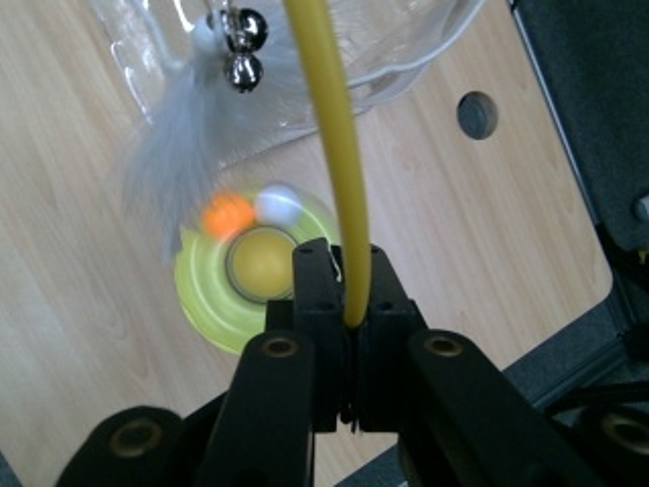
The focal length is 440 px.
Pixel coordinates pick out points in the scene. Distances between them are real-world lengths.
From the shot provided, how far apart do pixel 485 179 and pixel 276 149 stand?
8.68 inches

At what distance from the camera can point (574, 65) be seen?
4.385ft

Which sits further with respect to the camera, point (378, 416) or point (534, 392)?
point (534, 392)

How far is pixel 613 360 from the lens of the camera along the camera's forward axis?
1.429 meters

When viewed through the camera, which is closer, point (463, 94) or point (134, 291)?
point (134, 291)

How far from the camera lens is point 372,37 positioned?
42.1 cm

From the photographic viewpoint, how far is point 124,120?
352mm

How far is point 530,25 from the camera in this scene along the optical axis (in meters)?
1.285

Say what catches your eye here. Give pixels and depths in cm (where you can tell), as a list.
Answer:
- grey feather [175, 153]
- yellow curved wand [331, 122]
- white ball [278, 203]
- orange ball [226, 216]: 17.5 cm

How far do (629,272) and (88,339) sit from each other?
1474 mm

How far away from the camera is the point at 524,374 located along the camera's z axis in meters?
1.334

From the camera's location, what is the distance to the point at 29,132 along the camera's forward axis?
330 mm

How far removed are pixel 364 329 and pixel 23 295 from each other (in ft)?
1.145

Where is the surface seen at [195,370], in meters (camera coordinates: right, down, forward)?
(-0.112, 0.110, 0.376)

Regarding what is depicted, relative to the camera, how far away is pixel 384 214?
428 millimetres

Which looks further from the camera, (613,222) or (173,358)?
(613,222)

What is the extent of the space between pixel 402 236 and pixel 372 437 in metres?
0.195

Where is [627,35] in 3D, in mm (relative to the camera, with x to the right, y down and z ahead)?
(927, -638, 1397)
